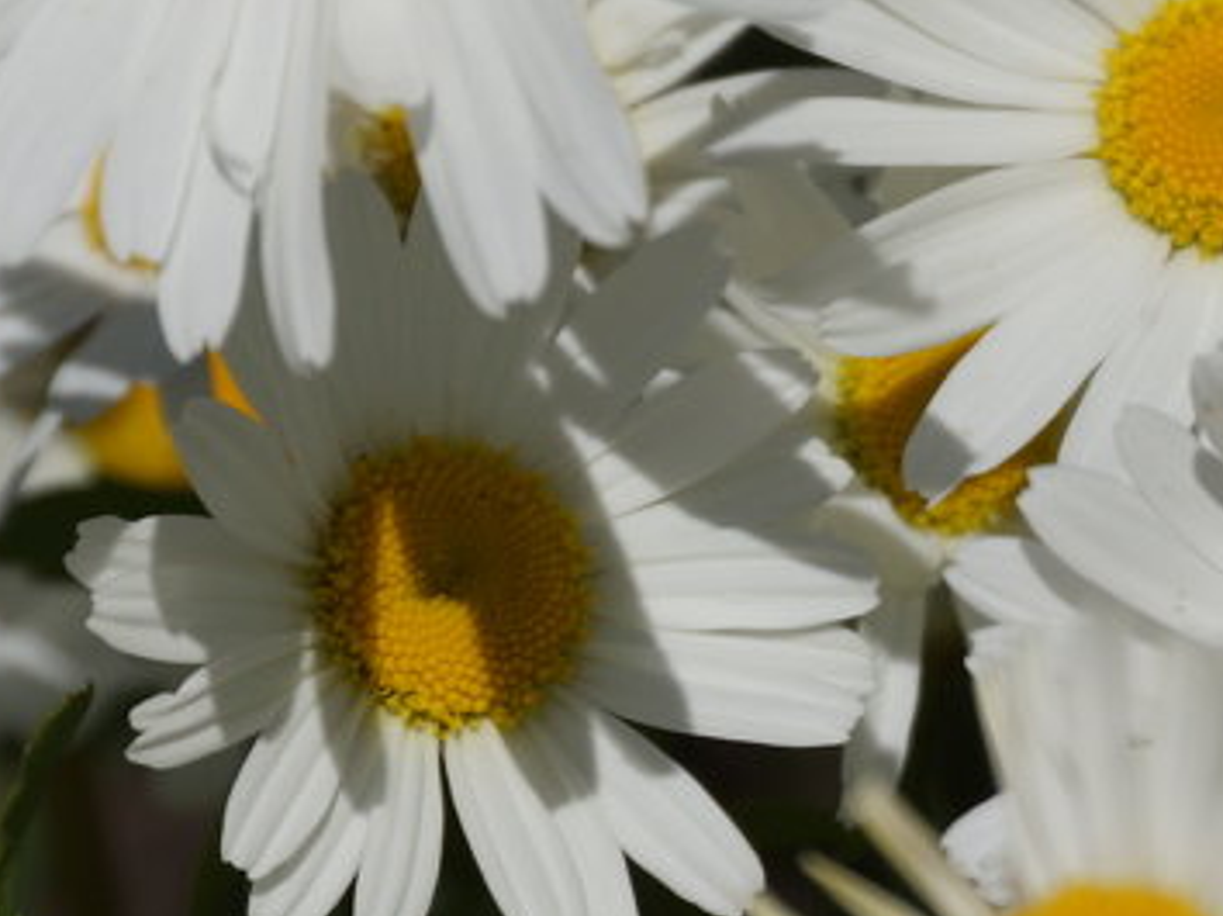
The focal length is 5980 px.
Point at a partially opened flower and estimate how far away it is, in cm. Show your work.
Location: (488, 596)
Opposite edges: (136, 748), (820, 458)
Size in pixels = sqrt((820 - 136)**2 + (748 - 458)**2) = 743 px
Physical size ~ 3.7 cm
Distance from the camera = focal length * physical size / size in pixels = 5980 * 3.7 / 743 = 29.8 cm
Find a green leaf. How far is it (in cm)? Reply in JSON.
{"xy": [25, 810], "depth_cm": 29.3}
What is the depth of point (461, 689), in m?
0.300
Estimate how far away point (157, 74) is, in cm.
28.9
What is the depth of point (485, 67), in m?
0.281
